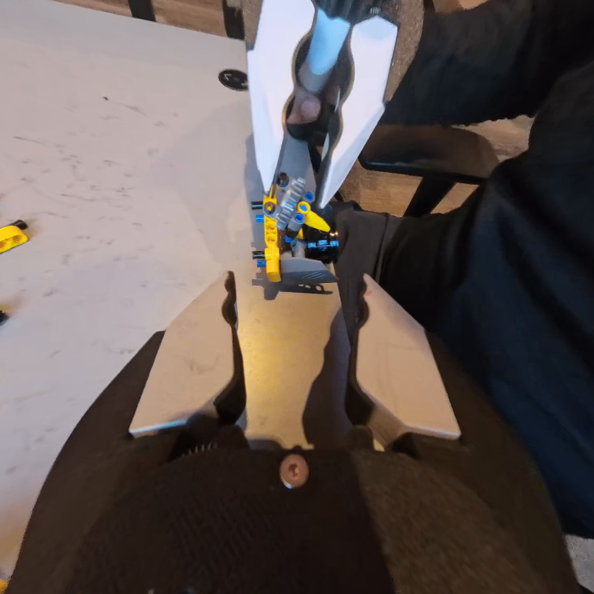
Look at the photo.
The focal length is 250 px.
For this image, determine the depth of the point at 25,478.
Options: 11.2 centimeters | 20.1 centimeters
11.2 centimeters
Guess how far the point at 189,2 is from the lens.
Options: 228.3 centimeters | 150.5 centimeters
150.5 centimeters
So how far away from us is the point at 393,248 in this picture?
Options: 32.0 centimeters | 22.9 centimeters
32.0 centimeters
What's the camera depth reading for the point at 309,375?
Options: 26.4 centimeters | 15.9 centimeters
15.9 centimeters
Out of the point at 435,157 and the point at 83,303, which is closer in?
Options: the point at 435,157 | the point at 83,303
the point at 83,303
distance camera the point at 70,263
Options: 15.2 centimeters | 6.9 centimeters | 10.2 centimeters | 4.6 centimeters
15.2 centimeters
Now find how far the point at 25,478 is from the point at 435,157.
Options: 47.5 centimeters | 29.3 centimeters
47.5 centimeters
